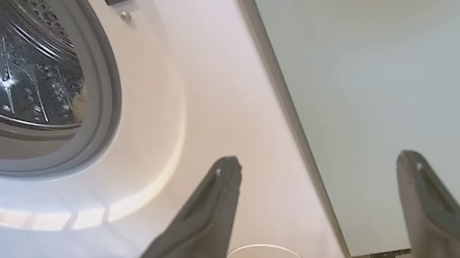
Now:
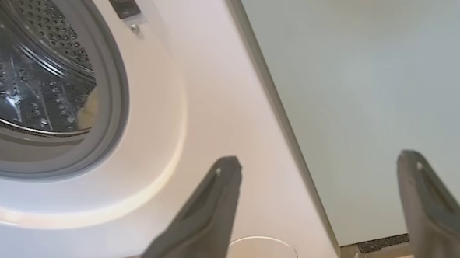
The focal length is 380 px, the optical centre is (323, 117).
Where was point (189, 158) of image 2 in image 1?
[188, 161]
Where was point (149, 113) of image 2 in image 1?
[144, 110]
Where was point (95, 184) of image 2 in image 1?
[87, 184]
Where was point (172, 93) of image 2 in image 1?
[169, 90]
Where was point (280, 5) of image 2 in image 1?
out of view
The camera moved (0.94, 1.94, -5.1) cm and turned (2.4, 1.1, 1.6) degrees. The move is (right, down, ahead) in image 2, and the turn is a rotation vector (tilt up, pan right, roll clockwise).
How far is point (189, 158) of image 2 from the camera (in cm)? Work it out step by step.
In image 1: (188, 161)
Lens distortion: small
Without the rotation = (188, 161) rotated by (-2.4, -1.1, -1.6) degrees = (180, 182)
Disparity in y = 182 − 158 = 24 px
Pixels from centre = 182 − 117 = 65 px
Depth = (focal length × move down − pixels from centre × move ahead) / disparity = (380 × 1.94 − 65 × (-5.1)) / 24 = (737.2 − (-331.5)) / 24 = 1068.7 / 24 = 44.5 cm
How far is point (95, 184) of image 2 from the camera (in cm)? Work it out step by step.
In image 1: (87, 184)
Lens distortion: small
Without the rotation = (87, 184) rotated by (-2.4, -1.1, -1.6) degrees = (77, 208)
Disparity in y = 208 − 184 = 24 px
Pixels from centre = 208 − 117 = 91 px
Depth = (focal length × move down − pixels from centre × move ahead) / disparity = (380 × 1.94 − 91 × (-5.1)) / 24 = (737.2 − (-464.1)) / 24 = 1201.3 / 24 = 50.1 cm
